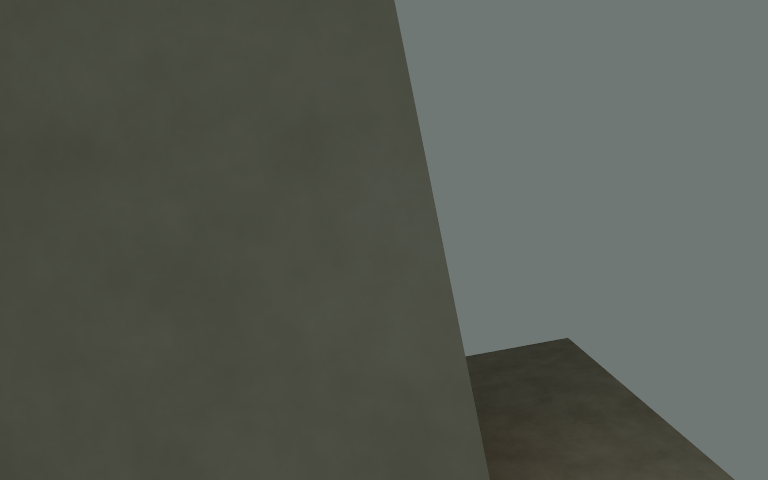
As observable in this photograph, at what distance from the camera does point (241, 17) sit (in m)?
0.516

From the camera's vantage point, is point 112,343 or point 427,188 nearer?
point 427,188

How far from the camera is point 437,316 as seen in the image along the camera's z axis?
53.2 cm

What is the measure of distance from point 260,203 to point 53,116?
0.265m

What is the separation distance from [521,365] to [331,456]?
508.2cm

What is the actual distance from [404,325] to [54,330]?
0.428m

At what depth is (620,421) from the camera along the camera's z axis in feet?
12.147

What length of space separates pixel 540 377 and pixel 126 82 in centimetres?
497.6

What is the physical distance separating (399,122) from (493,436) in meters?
3.913

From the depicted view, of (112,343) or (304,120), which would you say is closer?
(304,120)

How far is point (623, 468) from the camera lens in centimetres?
313.5

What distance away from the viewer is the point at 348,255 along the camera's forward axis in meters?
0.532

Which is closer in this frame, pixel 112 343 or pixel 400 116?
pixel 400 116

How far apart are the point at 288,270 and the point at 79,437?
34.1 centimetres

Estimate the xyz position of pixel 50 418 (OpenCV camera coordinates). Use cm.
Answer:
(-41.5, 22.2, 56.9)

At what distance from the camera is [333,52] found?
514mm

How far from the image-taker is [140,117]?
53.1 cm

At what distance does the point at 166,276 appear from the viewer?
546mm

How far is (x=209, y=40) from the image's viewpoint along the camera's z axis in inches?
20.47

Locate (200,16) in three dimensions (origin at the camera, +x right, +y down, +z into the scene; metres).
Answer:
(-0.208, -0.253, 0.518)

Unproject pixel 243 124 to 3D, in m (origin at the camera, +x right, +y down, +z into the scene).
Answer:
(-0.162, -0.133, 0.526)
